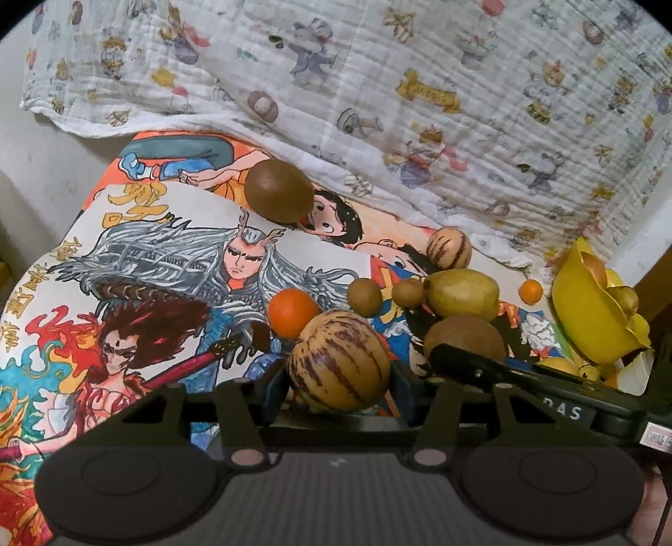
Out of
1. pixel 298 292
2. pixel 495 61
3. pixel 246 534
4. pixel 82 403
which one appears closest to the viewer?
pixel 246 534

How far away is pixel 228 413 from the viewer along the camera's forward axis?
0.258ft

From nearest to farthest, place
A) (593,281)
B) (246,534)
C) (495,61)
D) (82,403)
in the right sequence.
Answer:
(246,534) < (82,403) < (495,61) < (593,281)

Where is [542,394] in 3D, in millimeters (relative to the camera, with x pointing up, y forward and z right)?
(-46, 112, 91)

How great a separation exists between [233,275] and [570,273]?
1.405 feet

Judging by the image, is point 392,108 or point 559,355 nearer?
point 392,108

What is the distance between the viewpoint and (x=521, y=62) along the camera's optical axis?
217 mm

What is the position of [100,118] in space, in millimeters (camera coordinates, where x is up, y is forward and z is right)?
(215, 256, -298)

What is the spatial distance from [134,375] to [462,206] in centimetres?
38.1

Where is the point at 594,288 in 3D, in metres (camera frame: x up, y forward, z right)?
(0.004, 0.297, 0.326)

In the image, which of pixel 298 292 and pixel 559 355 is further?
pixel 559 355

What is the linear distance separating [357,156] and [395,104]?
7.2 cm

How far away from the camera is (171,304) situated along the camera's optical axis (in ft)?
0.57

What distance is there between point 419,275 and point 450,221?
11.7cm

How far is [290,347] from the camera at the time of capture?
0.644 feet

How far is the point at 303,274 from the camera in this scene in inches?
9.58

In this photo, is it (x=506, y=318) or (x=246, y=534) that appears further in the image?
(x=506, y=318)

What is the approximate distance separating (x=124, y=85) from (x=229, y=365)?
1.134 feet

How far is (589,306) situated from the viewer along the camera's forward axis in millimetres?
311

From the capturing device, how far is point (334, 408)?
0.13 m

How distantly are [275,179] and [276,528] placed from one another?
25.0 cm

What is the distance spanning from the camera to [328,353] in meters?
0.13

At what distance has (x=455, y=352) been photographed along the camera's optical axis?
0.18 metres
